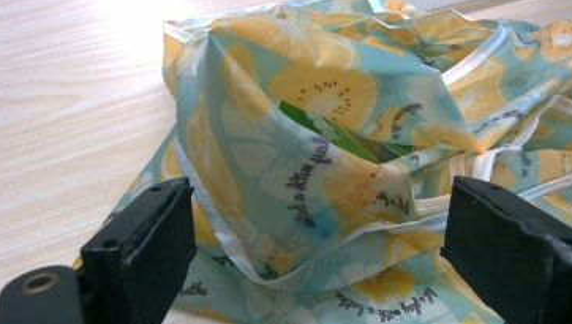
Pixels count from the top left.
### How far away from the viewer does the surface at (201, 294) sit? No need to be exact.
about 16 centimetres

### Tell me the distance between the camera and the surface at (32, 157). No need to be exact.
about 21 centimetres

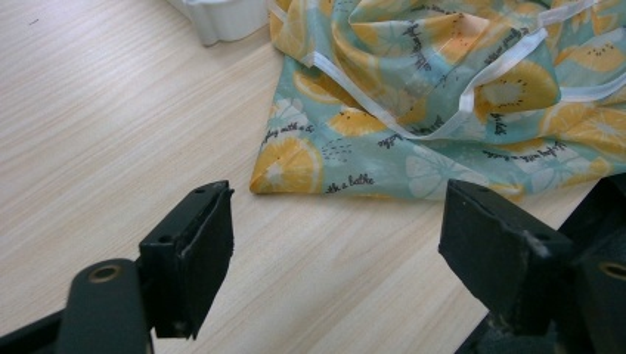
### How far away from the viewer does the surface at (557, 19) sit? No need to be exact.
about 17 centimetres

### Tell me the distance between the camera and the surface at (359, 33). No need to be exact.
about 17 centimetres

